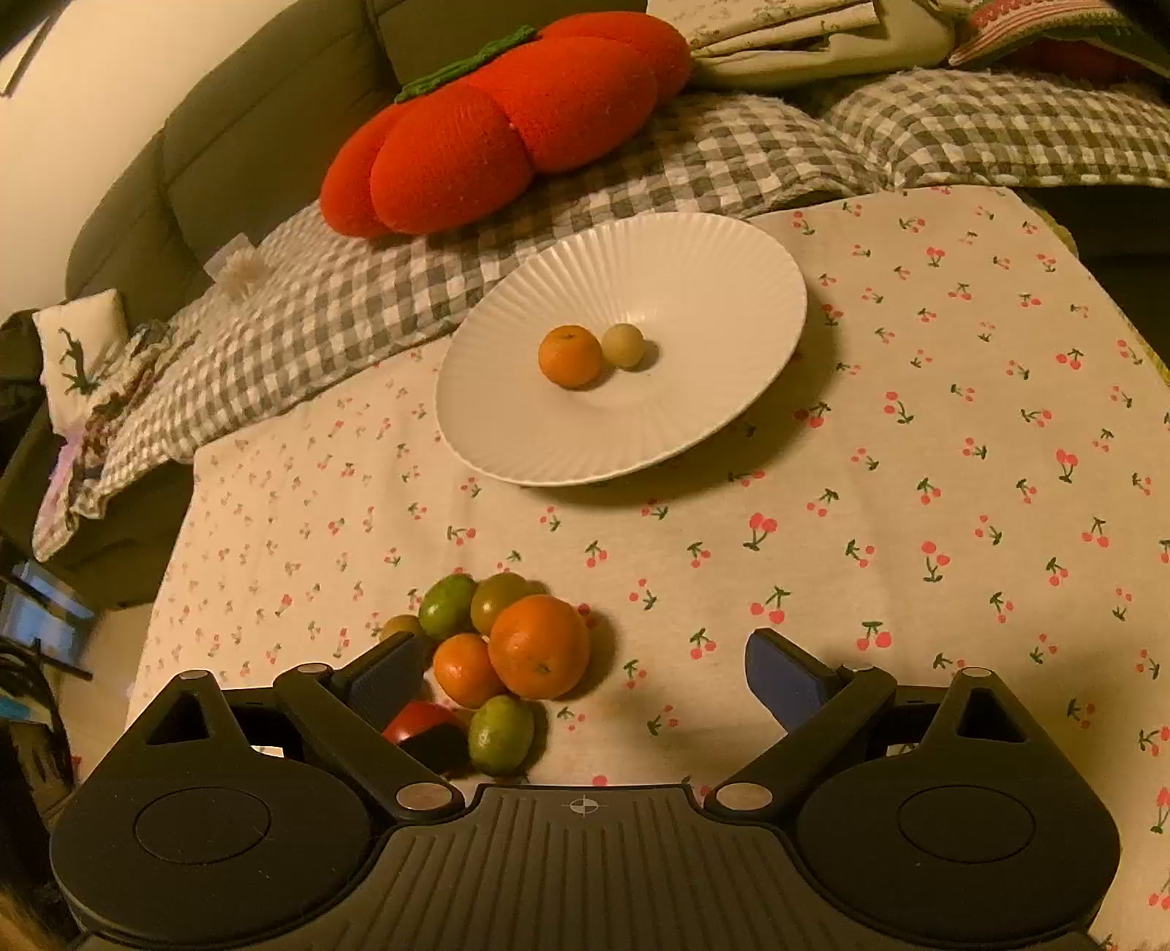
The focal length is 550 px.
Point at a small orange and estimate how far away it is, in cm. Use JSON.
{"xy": [570, 351], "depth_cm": 29.2}
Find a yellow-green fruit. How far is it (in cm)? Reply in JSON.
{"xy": [502, 589], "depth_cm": 23.9}
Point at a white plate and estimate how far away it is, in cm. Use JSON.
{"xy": [713, 292], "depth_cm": 29.1}
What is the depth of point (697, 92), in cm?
42.3
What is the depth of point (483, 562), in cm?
27.8
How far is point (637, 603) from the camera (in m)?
0.231
